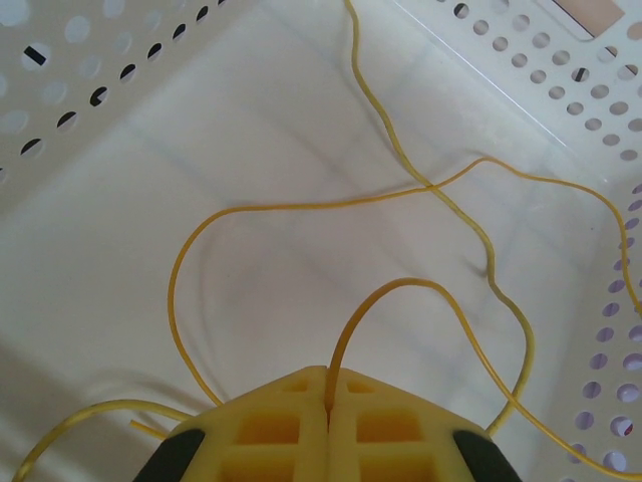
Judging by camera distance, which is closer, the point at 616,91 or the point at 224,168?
the point at 224,168

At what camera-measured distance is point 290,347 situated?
0.158 metres

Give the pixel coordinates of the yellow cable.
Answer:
(432, 187)

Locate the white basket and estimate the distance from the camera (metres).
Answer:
(80, 60), 0.125 metres

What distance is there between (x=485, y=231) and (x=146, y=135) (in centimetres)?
17.0

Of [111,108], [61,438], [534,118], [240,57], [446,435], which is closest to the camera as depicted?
[446,435]

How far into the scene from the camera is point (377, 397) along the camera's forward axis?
0.076 metres

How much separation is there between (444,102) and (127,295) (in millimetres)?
192

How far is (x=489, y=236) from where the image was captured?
208 mm

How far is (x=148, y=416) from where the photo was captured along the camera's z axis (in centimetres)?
13.6

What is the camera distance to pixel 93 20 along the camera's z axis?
0.120 metres

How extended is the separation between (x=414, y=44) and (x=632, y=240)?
0.531 feet

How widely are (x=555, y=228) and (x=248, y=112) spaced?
7.11 inches

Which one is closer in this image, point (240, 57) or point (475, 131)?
point (240, 57)

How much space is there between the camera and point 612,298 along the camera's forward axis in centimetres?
19.8

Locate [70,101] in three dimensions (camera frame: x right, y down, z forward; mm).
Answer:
(-84, -48, 133)

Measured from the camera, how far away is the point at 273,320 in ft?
0.523

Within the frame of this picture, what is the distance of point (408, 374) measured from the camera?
0.171 m

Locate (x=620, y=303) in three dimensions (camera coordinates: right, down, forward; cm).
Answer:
(14.8, 3.0, 19.3)
